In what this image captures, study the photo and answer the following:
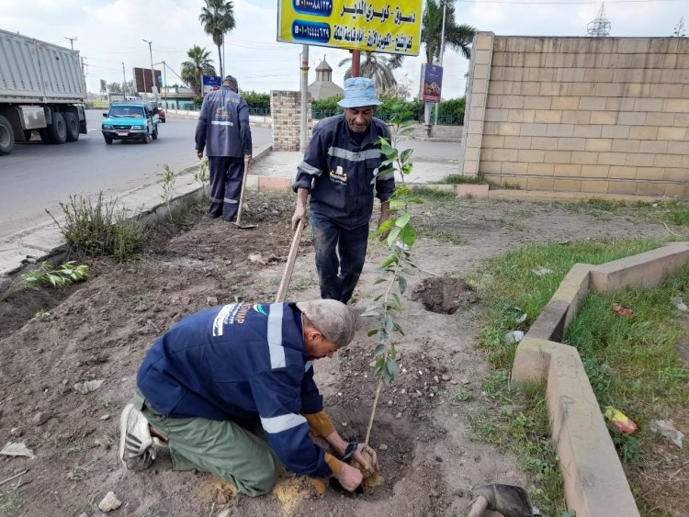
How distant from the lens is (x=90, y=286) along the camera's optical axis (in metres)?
4.06

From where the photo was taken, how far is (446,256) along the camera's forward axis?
521 cm

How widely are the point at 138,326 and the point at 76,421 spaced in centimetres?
109

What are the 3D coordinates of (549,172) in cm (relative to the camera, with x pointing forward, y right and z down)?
(870, 374, -157)

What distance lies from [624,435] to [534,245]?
10.8ft

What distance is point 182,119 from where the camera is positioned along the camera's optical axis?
131 ft

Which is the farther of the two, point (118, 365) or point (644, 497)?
point (118, 365)

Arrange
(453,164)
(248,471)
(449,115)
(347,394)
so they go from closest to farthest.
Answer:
(248,471) → (347,394) → (453,164) → (449,115)

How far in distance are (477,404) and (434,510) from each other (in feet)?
2.57

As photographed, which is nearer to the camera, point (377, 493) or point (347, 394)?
point (377, 493)

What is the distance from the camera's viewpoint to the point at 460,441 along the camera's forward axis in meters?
2.39

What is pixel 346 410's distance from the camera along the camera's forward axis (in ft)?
8.80

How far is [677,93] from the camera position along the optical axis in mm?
7934

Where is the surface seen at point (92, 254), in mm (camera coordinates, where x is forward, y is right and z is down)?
(4527, -2392, -35)

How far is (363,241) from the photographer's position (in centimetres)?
356

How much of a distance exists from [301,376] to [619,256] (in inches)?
156

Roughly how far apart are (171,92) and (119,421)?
78.5 meters

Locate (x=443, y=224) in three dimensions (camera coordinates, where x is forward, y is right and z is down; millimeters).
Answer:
(6684, 1383, -476)

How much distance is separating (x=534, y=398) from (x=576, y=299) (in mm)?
1213

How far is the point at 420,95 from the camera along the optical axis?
21.6 metres

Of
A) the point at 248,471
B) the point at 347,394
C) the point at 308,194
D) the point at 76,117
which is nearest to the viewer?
the point at 248,471

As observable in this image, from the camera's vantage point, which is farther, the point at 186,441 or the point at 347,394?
the point at 347,394

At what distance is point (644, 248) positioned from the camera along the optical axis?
15.8 feet
